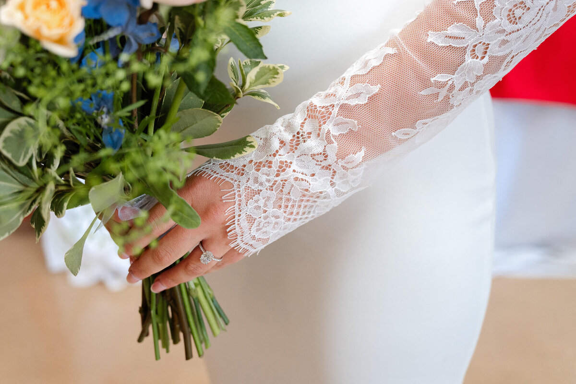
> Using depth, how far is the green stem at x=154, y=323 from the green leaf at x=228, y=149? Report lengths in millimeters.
267 millimeters.
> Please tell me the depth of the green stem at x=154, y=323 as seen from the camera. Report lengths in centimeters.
83.3 centimeters.
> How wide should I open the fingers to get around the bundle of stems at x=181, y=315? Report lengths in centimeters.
10.2 centimeters.
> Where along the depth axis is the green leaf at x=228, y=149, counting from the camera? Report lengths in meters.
0.667 meters.
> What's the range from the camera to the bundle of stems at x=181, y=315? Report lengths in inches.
33.0 inches.
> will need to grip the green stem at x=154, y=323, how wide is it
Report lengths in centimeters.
0.6 centimeters.
